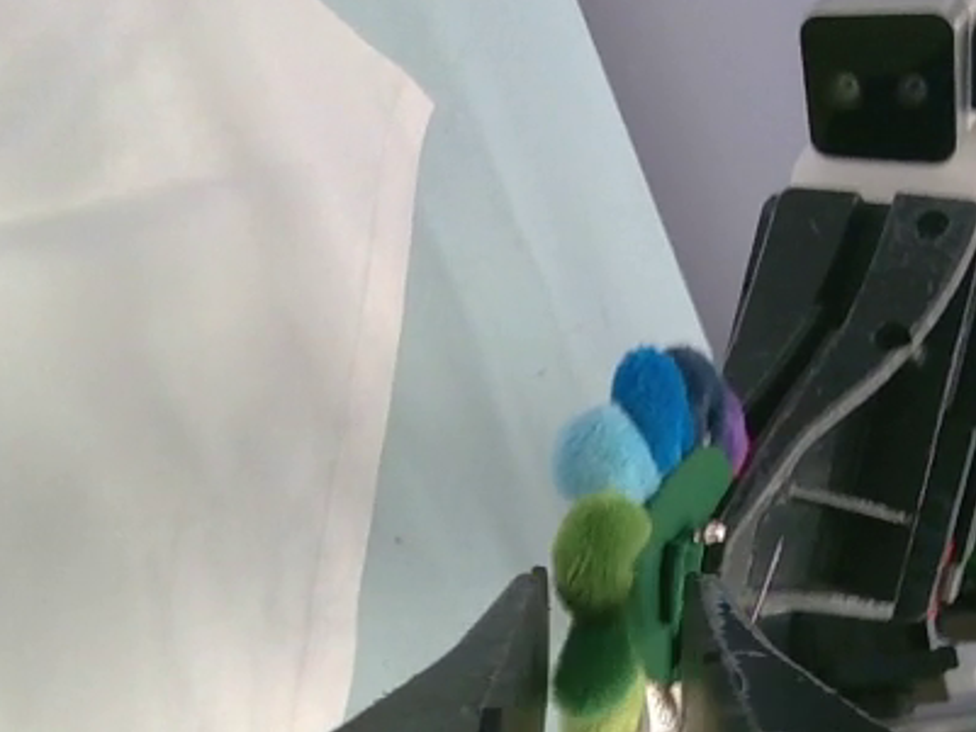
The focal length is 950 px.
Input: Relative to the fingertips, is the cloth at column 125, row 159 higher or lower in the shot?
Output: higher
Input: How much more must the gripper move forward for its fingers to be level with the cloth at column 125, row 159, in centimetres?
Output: approximately 19.6 centimetres
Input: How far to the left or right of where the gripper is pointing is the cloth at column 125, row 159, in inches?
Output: left 6.3 inches
